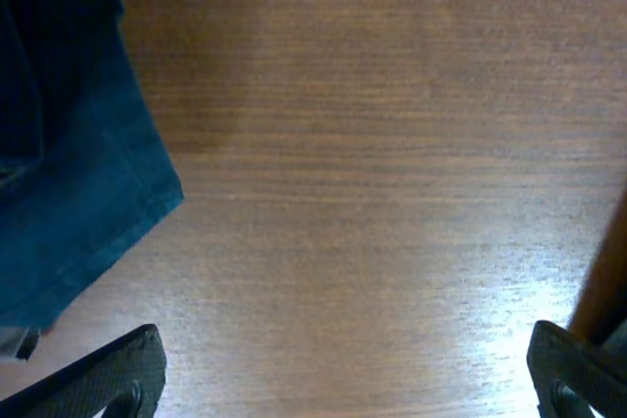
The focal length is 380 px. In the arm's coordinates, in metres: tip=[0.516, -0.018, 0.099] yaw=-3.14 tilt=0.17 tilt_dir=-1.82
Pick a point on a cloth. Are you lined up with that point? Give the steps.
Cloth: pixel (78, 185)
Going straight down, the gripper lands at: (339, 217)
Gap right in the picture ≈ -0.086 m
Gap up in the picture ≈ 0.031 m
Picture right, in the arm's axes = (cos(yaw), sin(yaw)) = (cos(-3.14), sin(-3.14)) = (-1.000, -0.002)
Picture up, in the arm's axes = (-sin(yaw), cos(yaw)) = (0.002, -1.000)
Move = gap right × picture right + gap up × picture up = -0.086 × (-1.000, -0.002) + 0.031 × (0.002, -1.000) = (0.086, -0.031) m
Goal = tip + move = (0.516, -0.018) + (0.086, -0.031) = (0.602, -0.049) m
Length of the move = √(0.086² + (-0.031)²) = 0.091 m
Lined up (within 0.02 m)? 0.091 ≥ 0.02, so no
